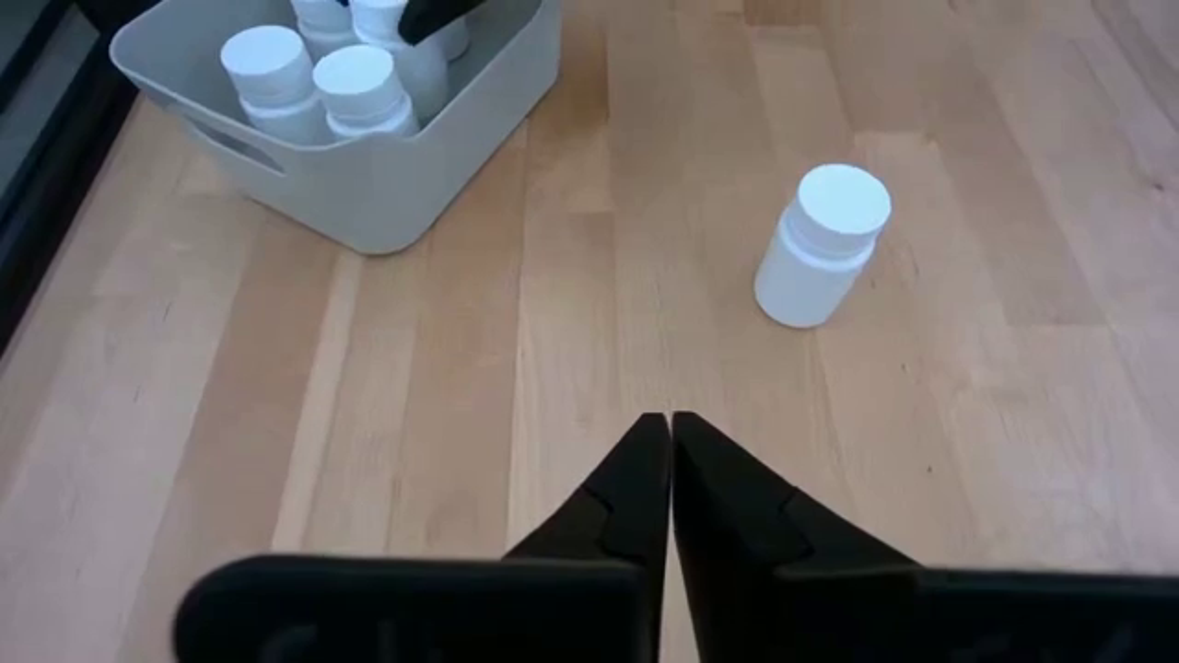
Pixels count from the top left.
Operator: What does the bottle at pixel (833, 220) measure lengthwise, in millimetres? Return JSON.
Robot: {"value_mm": 75}
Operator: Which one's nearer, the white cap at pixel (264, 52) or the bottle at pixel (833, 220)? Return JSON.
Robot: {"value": "bottle"}
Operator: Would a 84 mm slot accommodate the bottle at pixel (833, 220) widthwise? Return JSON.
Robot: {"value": true}
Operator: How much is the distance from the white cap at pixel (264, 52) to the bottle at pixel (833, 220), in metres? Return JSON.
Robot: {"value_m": 0.257}
